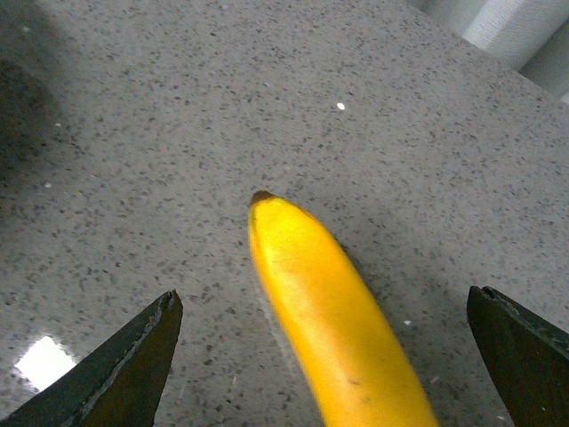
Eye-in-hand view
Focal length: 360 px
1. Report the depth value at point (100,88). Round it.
~0.18 m
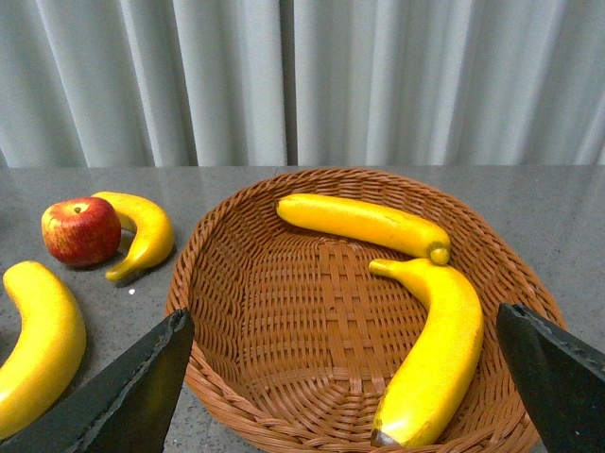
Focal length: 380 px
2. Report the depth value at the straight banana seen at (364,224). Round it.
~0.38 m
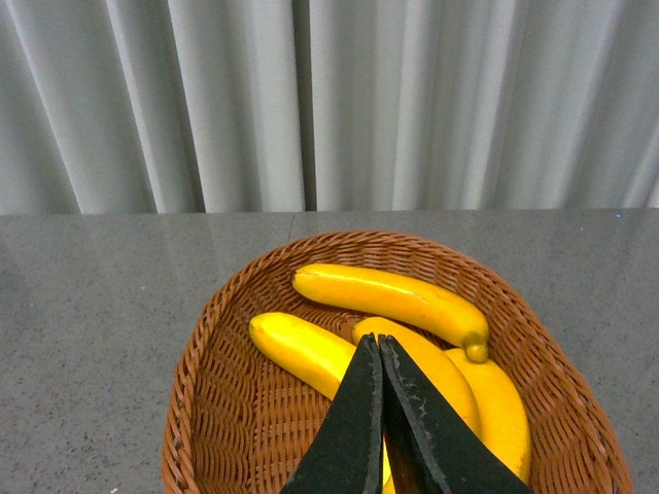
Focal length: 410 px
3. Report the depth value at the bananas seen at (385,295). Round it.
~0.37 m
